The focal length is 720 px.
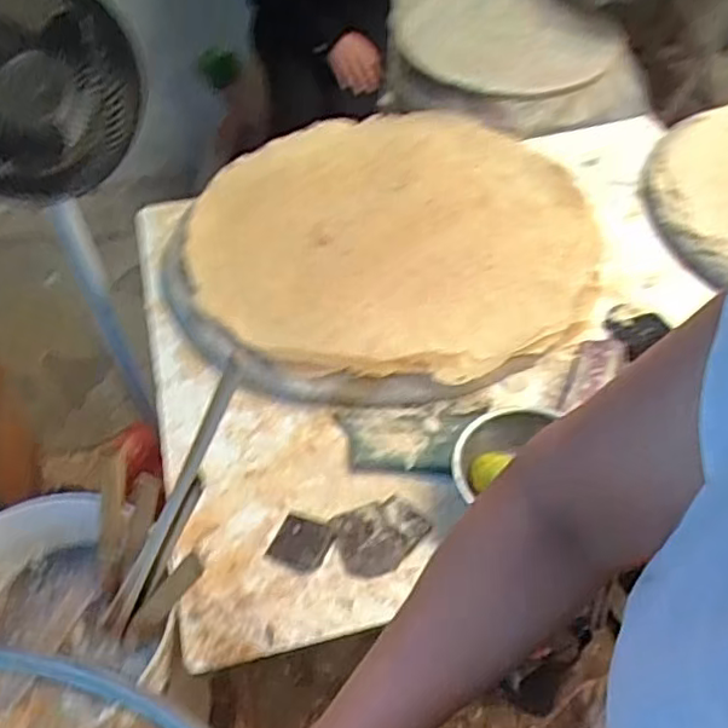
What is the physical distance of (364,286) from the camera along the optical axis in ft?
3.370

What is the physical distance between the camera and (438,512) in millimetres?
816

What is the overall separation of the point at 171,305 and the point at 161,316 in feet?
0.073

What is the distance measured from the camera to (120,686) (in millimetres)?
546

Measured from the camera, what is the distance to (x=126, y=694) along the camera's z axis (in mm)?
542

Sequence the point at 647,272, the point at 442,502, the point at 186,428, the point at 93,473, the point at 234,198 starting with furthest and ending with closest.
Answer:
the point at 93,473 > the point at 234,198 > the point at 647,272 > the point at 186,428 > the point at 442,502

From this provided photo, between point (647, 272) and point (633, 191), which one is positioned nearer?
point (647, 272)

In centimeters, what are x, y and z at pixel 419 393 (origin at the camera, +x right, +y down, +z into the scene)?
(6.9, 3.7, 91.1)

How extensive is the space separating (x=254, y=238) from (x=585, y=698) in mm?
761

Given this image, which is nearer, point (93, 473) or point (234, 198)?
point (234, 198)

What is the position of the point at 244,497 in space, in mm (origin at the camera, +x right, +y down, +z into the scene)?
(-141, 158, 855)

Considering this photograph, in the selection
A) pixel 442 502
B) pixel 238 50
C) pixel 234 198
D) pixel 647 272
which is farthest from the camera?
pixel 238 50

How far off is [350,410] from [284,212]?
405 mm

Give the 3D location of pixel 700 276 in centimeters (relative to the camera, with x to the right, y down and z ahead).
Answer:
(47.8, -12.5, 102.6)

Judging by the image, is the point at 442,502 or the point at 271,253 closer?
the point at 442,502

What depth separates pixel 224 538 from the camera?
2.653 feet

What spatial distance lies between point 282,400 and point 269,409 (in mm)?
20

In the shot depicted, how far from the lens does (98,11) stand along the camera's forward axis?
912 mm

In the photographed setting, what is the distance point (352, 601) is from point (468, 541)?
1.248 ft

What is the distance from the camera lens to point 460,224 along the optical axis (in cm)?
112.9

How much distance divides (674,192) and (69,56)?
0.891m

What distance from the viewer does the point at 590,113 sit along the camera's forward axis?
1.943 metres

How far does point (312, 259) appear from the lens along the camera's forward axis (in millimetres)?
1088
